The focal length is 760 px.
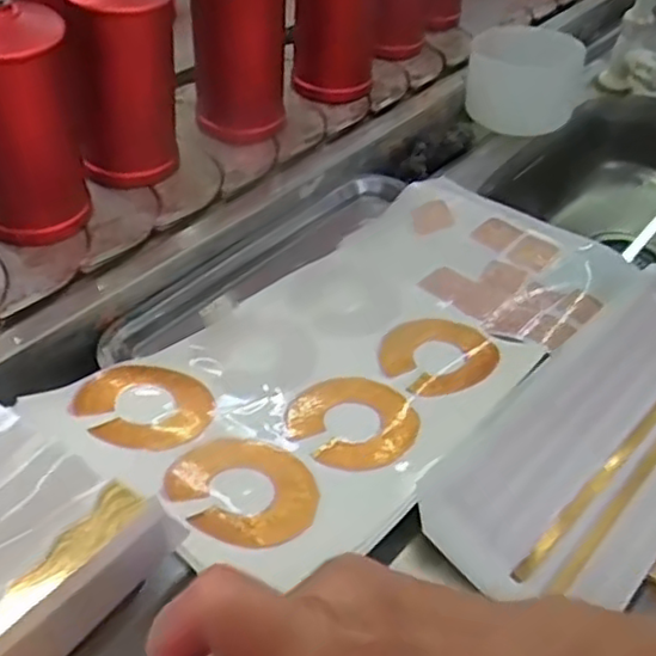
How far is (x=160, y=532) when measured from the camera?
0.348m

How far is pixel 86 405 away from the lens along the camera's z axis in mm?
500

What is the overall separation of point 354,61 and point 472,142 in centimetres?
15.7

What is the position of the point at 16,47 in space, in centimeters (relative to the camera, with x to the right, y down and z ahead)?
(-21.6, -19.5, 53.2)

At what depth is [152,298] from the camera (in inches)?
23.72

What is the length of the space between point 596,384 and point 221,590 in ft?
1.407

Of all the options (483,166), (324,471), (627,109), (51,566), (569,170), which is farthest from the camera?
(569,170)

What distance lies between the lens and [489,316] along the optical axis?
2.037 feet

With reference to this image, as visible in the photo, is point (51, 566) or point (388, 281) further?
point (388, 281)

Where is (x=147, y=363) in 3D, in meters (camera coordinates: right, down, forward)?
(-0.130, 0.026, 0.553)

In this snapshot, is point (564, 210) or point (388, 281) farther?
point (564, 210)

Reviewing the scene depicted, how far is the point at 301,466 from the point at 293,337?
0.426ft

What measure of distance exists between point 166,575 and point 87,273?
0.283 meters

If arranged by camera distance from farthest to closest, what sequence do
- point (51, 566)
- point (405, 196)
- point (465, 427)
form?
point (405, 196)
point (465, 427)
point (51, 566)

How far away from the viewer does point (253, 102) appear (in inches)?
29.06

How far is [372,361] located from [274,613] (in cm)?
37.0

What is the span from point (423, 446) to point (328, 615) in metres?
0.310

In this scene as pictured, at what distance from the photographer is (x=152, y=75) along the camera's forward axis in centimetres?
63.7

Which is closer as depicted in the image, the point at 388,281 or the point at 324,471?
the point at 324,471

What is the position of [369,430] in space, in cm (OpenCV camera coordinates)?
(2.8, 6.9, 51.4)

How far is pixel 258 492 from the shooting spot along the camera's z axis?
45.3 cm

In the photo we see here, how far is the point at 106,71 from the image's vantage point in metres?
0.631

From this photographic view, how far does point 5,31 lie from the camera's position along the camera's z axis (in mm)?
530
